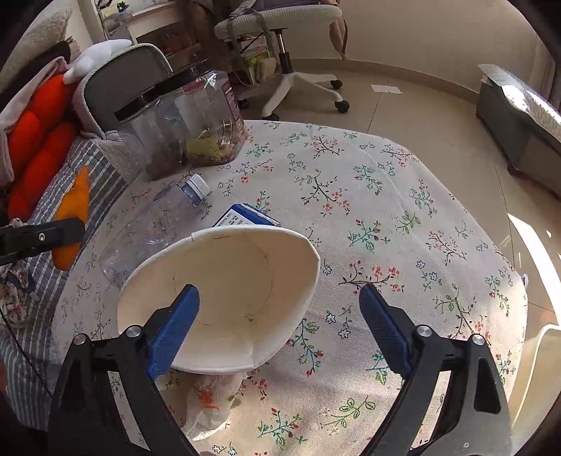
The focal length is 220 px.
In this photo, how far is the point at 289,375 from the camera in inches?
5.87

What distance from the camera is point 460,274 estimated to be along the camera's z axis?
0.159 m

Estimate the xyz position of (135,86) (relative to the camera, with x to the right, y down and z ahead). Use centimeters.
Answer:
(-30.9, -30.5, 30.4)

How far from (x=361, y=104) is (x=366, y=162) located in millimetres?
830

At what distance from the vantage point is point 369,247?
0.647 ft

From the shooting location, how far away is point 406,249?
0.191 metres

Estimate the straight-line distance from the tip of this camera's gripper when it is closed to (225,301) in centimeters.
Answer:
4.7

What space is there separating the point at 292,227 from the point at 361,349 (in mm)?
139

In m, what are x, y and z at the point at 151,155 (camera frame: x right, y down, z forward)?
(-0.227, -0.131, 0.316)

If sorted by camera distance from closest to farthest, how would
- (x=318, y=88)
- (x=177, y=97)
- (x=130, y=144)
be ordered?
(x=177, y=97) → (x=130, y=144) → (x=318, y=88)

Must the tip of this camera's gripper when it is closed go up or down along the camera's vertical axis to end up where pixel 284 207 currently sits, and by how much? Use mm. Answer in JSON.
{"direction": "up", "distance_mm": 62}

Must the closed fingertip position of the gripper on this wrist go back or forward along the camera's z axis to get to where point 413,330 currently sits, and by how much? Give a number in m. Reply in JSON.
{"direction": "back", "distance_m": 0.064}

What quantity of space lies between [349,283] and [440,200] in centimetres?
18.3

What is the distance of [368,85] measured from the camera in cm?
99.5

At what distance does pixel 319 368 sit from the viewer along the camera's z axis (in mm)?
146

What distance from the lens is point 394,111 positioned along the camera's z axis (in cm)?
79.2

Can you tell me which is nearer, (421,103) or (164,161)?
(164,161)

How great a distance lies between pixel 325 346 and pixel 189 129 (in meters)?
0.335

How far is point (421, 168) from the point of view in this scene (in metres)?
0.254

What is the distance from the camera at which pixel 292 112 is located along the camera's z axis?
0.894 m

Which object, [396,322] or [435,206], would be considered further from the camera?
[435,206]

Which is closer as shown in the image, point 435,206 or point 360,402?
point 360,402

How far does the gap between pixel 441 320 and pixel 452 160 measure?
0.732 meters

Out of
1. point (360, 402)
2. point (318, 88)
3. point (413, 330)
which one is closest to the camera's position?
point (413, 330)

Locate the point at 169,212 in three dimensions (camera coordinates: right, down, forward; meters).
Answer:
(-0.134, -0.021, 0.238)

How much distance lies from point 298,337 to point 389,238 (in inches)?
5.09

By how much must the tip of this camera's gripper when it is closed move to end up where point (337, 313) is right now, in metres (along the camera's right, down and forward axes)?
(0.047, 0.035, 0.042)
